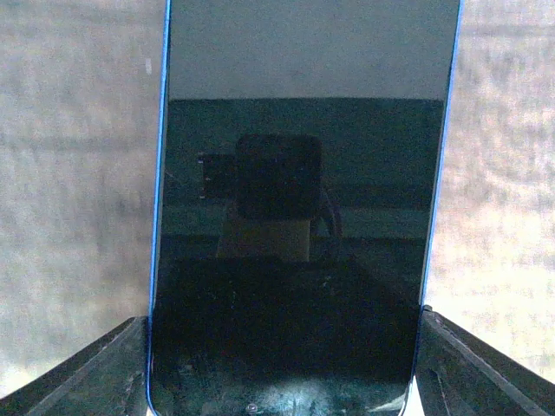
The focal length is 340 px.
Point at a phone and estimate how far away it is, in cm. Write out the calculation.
Location: (307, 106)
Opposite edges: (156, 198), (433, 214)
Size in pixels = sqrt((433 - 156)**2 + (214 - 198)**2) = 277 px
Real size ~ 7.0 cm
Distance from the camera = focal length * real size / size in pixels = 340 * 7.0 / 277 = 8.6 cm
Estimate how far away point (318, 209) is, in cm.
8.4
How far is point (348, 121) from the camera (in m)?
0.083
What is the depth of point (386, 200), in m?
0.086
